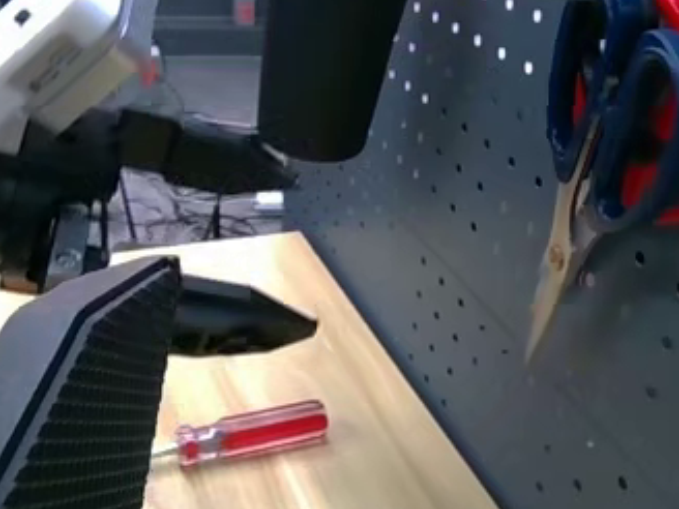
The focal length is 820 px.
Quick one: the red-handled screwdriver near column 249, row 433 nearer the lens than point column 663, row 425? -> no
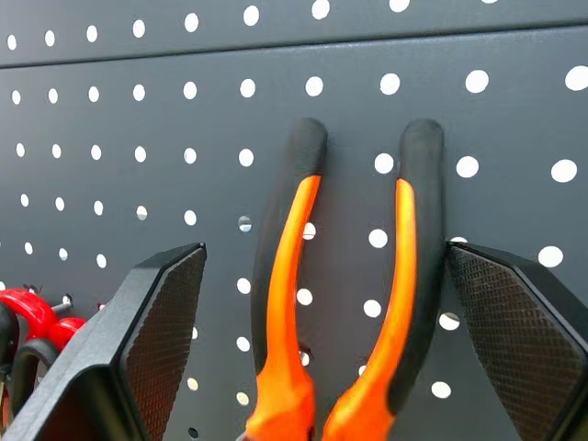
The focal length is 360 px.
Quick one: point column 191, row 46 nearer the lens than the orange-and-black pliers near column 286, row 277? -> no
